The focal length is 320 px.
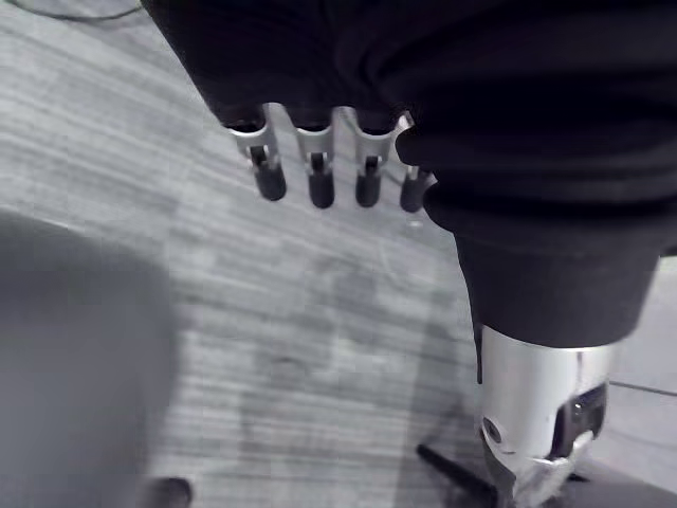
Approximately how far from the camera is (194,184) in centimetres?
57.0

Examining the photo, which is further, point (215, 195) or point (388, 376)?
point (388, 376)

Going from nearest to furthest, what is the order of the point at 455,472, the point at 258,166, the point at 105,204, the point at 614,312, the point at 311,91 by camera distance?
the point at 614,312 < the point at 311,91 < the point at 258,166 < the point at 105,204 < the point at 455,472

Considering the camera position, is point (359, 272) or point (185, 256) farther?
point (359, 272)

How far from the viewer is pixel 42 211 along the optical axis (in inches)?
18.41

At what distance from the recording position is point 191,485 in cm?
52.7

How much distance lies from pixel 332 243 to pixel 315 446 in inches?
16.06

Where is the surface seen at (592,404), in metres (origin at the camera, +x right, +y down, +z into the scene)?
(0.065, 0.037, 0.084)

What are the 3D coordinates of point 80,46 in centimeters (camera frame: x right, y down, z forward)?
(-42.9, -35.2, 51.1)

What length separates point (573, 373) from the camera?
0.244 ft

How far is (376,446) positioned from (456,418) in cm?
24.3

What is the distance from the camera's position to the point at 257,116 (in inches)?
4.60

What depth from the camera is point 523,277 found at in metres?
0.065

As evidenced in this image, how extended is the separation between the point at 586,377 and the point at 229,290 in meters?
0.577

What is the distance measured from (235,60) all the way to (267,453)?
0.659 m

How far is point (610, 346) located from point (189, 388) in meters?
0.597

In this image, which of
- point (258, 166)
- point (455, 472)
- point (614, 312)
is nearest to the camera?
point (614, 312)

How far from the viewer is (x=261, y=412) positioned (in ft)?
1.941

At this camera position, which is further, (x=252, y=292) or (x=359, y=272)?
(x=359, y=272)

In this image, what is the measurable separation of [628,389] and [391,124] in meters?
1.014

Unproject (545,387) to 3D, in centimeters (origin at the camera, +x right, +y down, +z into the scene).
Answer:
(4.8, 3.0, 7.8)

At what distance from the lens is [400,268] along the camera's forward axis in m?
0.770

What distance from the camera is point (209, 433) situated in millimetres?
547
